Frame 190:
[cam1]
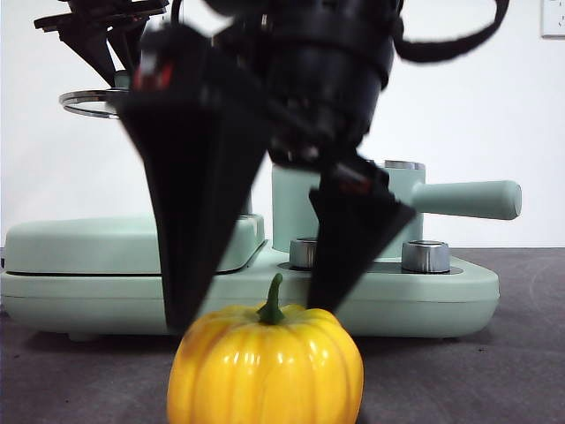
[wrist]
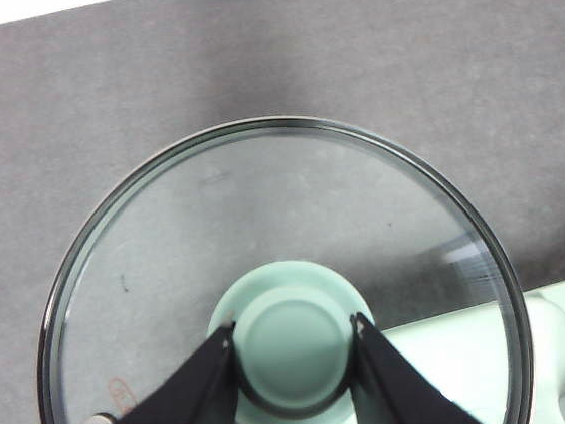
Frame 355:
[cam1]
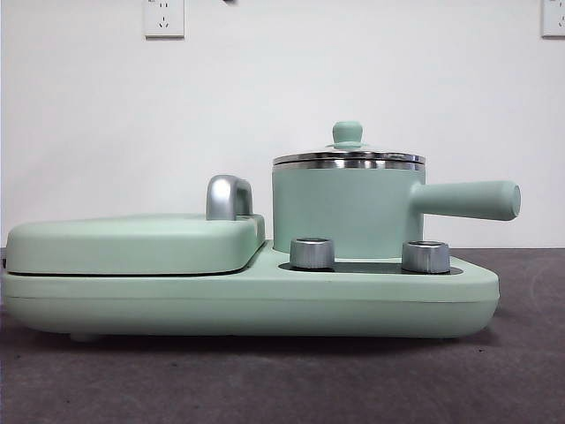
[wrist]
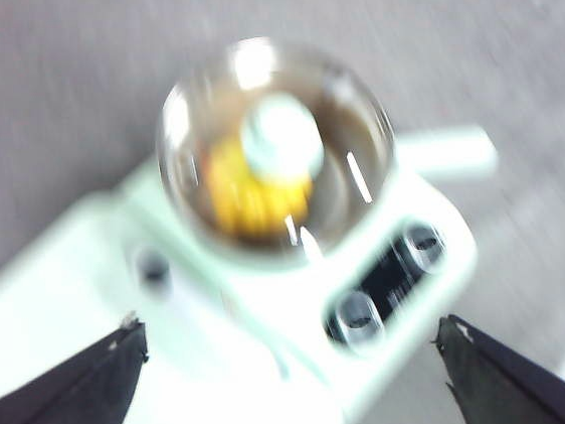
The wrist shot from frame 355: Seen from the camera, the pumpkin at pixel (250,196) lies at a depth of 30 cm.
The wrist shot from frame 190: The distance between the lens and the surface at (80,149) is 42 cm.
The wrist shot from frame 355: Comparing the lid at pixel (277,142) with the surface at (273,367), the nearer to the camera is the lid at pixel (277,142).
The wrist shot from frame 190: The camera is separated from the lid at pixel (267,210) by 39 cm.
